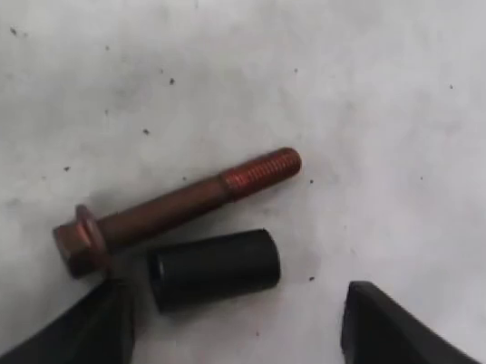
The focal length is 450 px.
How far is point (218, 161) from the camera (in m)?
0.141
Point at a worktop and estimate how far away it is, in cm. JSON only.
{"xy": [397, 102], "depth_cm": 16.6}
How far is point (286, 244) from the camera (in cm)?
14.8
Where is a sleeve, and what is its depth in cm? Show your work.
Position in the image: (213, 268)
Endpoints: (150, 282), (279, 258)
Apparent size = sqrt((279 - 150)**2 + (282 - 258)**2) = 131 px
Actual size ~ 3.7 cm
Distance = focal length * actual size / apparent size = 450 * 3.7 / 131 = 12.7 cm
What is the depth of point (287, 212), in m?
0.149
